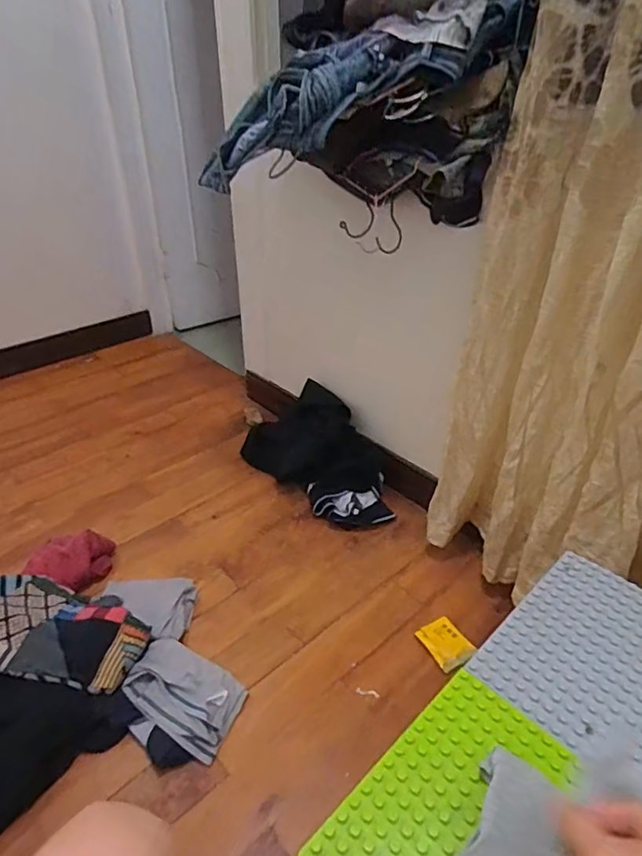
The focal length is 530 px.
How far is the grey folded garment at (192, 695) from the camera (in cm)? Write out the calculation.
Edge pixels: (213, 663), (153, 764)
True size ≈ 19.0 cm
Size in pixels = √((213 - 153)² + (764 - 663)²) = 117 px
Distance = focal length × true size / size in pixels = 530 × 19.0 / 117 = 86.1 cm
